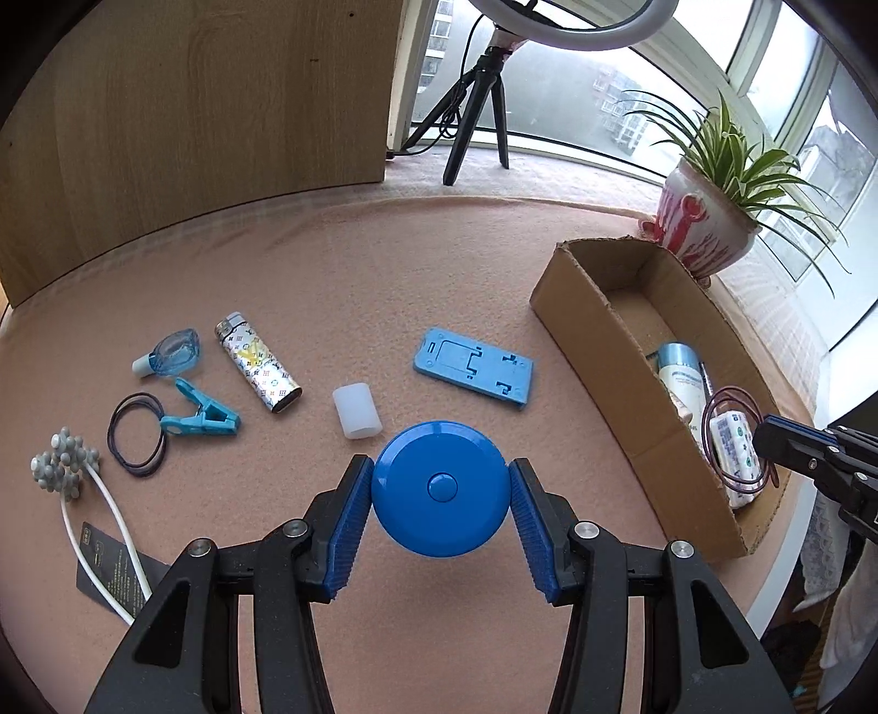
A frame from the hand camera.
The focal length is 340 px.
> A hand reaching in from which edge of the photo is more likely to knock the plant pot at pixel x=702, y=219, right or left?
right
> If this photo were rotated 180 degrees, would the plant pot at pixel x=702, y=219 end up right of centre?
no
